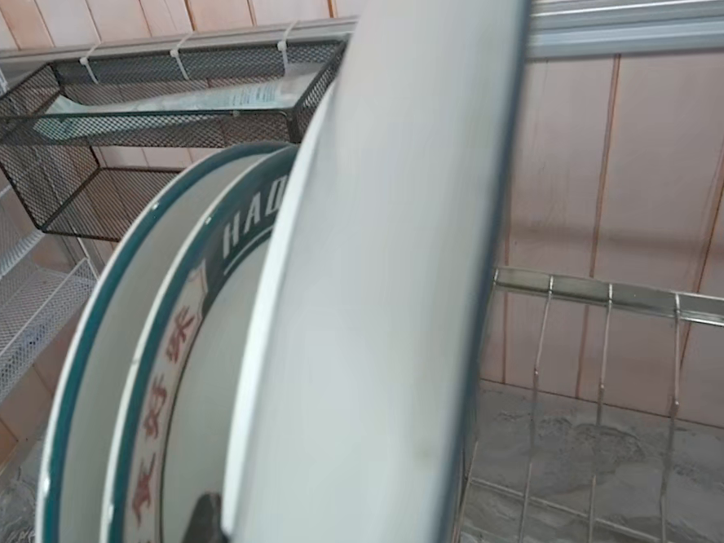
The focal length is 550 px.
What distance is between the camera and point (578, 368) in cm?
62.9

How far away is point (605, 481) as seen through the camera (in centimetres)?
57.2

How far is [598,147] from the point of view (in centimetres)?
47.9

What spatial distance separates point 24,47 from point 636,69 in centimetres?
60.3

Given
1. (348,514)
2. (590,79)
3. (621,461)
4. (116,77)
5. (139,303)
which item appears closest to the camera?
(348,514)

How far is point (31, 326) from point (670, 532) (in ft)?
2.092

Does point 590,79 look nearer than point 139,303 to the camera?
No

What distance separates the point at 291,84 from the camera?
39.8 cm

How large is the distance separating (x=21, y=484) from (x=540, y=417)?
58.3 centimetres

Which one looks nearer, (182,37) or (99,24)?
(182,37)

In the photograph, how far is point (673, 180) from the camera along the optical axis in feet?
1.583

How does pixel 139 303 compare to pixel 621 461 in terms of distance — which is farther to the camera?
pixel 621 461

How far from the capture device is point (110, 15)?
0.501 m

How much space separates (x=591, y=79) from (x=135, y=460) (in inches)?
17.01

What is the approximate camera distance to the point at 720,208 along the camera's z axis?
489 millimetres

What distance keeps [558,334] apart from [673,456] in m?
0.129

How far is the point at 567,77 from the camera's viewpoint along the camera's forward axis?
449 mm

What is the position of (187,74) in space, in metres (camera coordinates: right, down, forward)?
(-0.158, -0.167, 0.461)

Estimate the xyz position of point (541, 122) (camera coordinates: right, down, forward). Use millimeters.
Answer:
(140, -116, 477)

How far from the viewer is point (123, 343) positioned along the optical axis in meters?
0.128

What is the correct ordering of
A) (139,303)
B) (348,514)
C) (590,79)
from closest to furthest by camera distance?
1. (348,514)
2. (139,303)
3. (590,79)

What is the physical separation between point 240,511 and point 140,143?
0.406 metres

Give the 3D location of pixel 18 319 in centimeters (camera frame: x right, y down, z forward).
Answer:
(-40.0, 5.4, 57.9)
